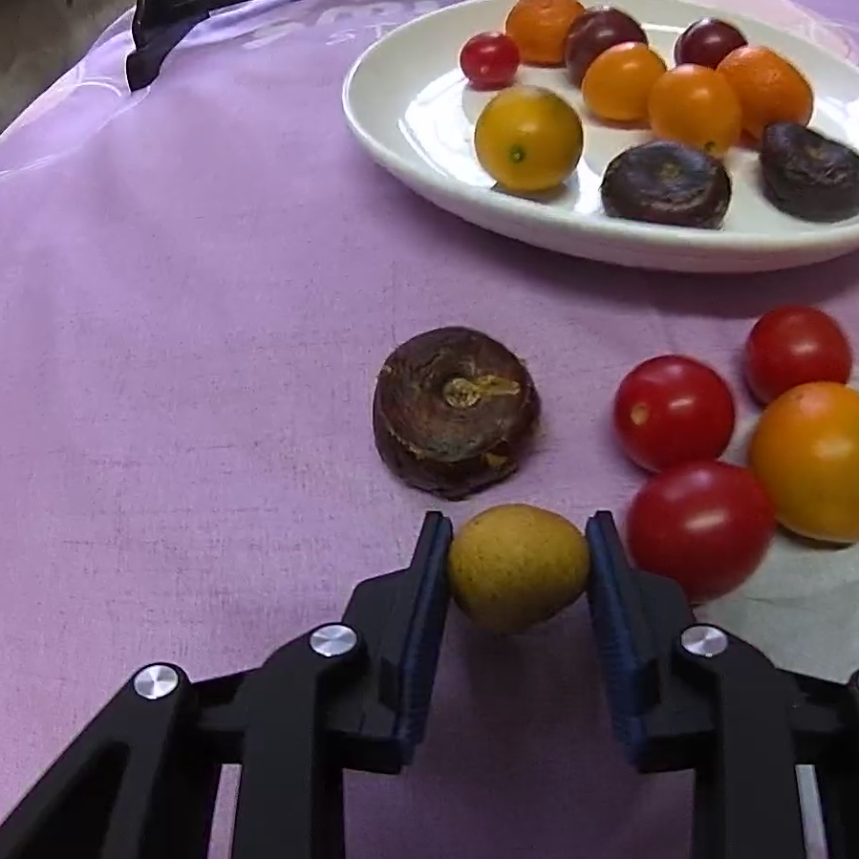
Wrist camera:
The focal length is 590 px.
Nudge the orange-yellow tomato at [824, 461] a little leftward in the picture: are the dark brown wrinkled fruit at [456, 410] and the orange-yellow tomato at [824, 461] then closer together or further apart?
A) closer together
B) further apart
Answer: A) closer together
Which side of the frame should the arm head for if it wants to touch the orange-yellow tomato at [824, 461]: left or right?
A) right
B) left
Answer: A) right
